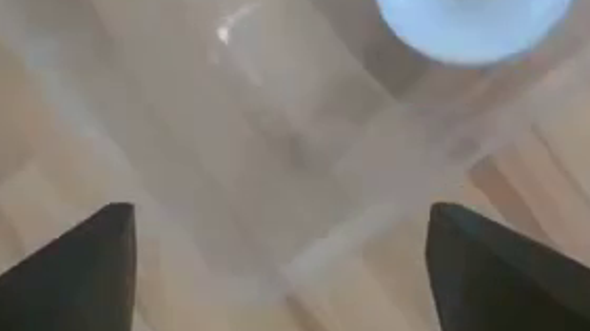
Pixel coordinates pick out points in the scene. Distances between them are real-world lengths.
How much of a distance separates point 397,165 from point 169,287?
16.0cm

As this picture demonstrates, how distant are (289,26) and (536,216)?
171mm

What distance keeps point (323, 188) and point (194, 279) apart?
0.10 meters

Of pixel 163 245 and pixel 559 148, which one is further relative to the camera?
pixel 163 245

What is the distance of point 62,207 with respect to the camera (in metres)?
0.43

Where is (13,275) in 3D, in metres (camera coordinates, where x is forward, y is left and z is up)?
(0.076, 0.032, -0.013)

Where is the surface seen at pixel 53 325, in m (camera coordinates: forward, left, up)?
(0.066, 0.024, -0.016)

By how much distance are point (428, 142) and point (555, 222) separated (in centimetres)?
7.9

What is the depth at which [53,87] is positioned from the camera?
1.374ft

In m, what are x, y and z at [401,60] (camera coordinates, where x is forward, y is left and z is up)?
(0.385, -0.058, 0.059)

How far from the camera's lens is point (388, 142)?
15.49 inches

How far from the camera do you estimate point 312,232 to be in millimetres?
409

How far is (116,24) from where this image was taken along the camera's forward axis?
1.331 feet

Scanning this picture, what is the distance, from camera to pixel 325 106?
395mm

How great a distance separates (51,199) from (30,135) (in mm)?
43

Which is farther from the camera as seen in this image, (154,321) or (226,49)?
(154,321)

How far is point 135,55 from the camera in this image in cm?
40.7

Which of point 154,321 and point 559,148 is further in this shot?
point 154,321

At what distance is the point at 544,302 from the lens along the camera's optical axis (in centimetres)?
7.9

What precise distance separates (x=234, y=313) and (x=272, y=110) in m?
0.13

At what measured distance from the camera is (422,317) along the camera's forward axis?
16.04 inches
